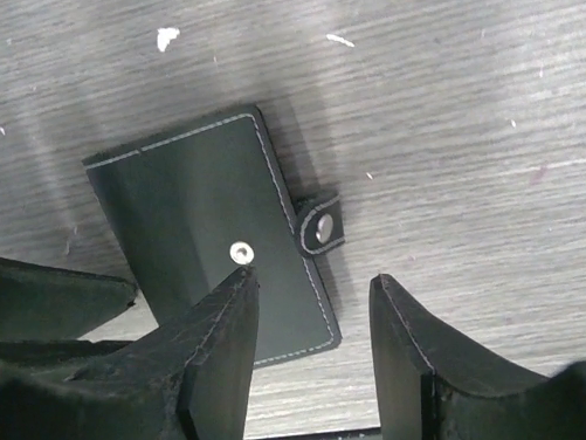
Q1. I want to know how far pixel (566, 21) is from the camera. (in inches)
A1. ~6.6 inches

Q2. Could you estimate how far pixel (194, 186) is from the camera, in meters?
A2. ~0.194 meters

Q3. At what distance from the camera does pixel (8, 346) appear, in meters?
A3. ~0.152 meters

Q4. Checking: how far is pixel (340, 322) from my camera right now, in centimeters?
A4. ~22.4 centimeters

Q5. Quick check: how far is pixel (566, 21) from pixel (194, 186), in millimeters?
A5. ~145 millimeters

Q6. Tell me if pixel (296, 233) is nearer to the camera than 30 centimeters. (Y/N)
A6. Y

